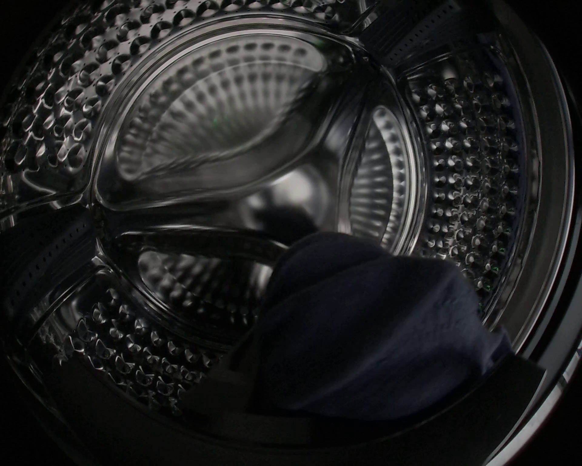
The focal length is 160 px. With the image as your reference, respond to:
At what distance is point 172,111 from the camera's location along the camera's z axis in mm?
102

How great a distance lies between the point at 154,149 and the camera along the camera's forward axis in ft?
0.402

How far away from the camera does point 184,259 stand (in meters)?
0.171

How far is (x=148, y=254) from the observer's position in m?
0.158

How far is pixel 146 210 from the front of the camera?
0.138 meters

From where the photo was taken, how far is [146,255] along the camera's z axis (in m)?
0.157

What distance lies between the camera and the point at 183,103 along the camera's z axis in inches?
4.09

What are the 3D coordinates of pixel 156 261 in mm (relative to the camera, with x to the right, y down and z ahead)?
(-174, 38, 163)

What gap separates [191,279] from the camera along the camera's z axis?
0.181 meters

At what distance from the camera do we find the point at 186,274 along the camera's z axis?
0.587ft
